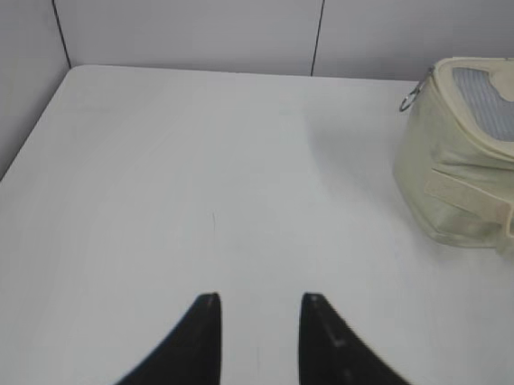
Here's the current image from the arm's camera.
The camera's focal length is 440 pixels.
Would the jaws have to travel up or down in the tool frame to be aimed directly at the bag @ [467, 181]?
It's down in the gripper's frame.
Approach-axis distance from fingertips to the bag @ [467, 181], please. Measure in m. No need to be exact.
0.31 m along the approach axis.
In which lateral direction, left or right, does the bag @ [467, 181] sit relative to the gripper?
Right, no doubt.
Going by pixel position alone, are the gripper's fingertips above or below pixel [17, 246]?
The gripper's fingertips appear below pixel [17, 246] in the camera image.
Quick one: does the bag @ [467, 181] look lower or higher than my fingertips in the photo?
In the photo, the bag @ [467, 181] appears higher than the fingertips.
